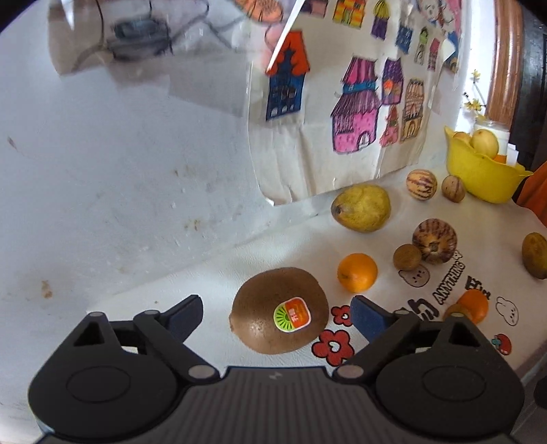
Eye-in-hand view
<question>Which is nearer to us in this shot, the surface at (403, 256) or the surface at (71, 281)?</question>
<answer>The surface at (71, 281).</answer>
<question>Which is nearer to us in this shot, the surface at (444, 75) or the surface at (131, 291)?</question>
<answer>The surface at (131, 291).</answer>
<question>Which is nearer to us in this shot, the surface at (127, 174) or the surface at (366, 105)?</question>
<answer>The surface at (127, 174).</answer>
